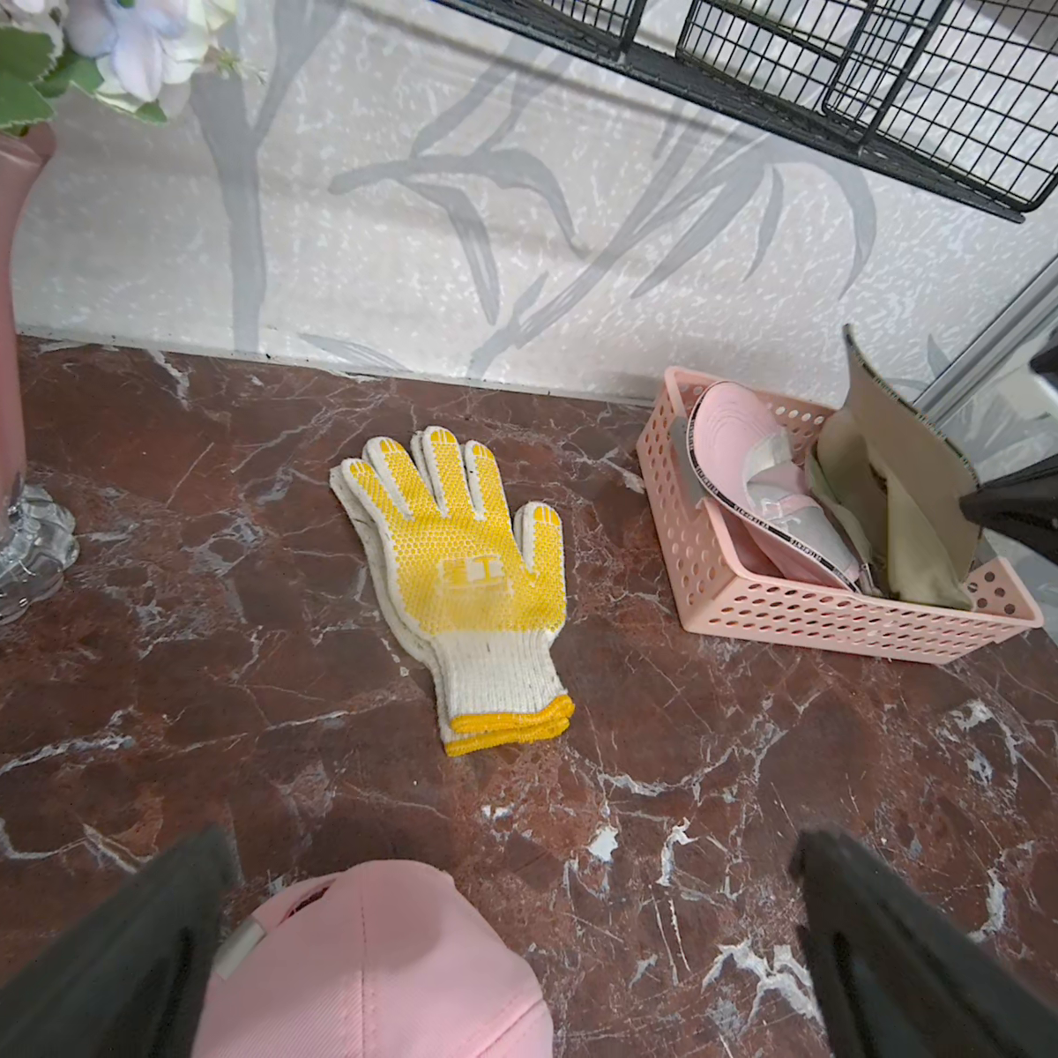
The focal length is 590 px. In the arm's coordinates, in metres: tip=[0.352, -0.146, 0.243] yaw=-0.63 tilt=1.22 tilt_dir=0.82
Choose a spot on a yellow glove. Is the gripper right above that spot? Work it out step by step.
Yellow glove: at (473, 575)
Going straight down, the gripper lands at: (383, 976)
Offset right in the picture ~ 0.046 m
Offset up in the picture ~ 0.220 m
Picture right, in the arm's axes = (cos(yaw), sin(yaw)) = (cos(-0.63), sin(-0.63)) = (0.808, -0.589)
Picture up, in the arm's axes = (-sin(yaw), cos(yaw)) = (0.589, 0.808)
Move = offset right * picture right + offset up * picture up = 0.046 * (0.808, -0.589) + 0.220 * (0.589, 0.808) = (0.167, 0.151) m
Goal = tip + move = (0.352, -0.146) + (0.167, 0.151) = (0.519, 0.005) m
Distance to move = sqrt(0.167**2 + 0.151**2) = 0.225 m
Lined up (within 0.02 m)? 0.225 >= 0.02, so no
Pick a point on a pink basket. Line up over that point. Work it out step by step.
Pink basket: at (738, 604)
Going straight down, the gripper lands at: (383, 976)
Offset right in the picture ~ 0.230 m
Offset up in the picture ~ 0.215 m
Picture right, in the arm's axes = (cos(yaw), sin(yaw)) = (cos(-0.63), sin(-0.63)) = (0.808, -0.589)
Picture up, in the arm's axes = (-sin(yaw), cos(yaw)) = (0.589, 0.808)
Move = offset right * picture right + offset up * picture up = 0.230 * (0.808, -0.589) + 0.215 * (0.589, 0.808) = (0.312, 0.038) m
Goal = tip + move = (0.352, -0.146) + (0.312, 0.038) = (0.664, -0.108) m
Distance to move = sqrt(0.312**2 + 0.038**2) = 0.314 m
Lined up already (within 0.02 m)? 0.314 >= 0.02, so no
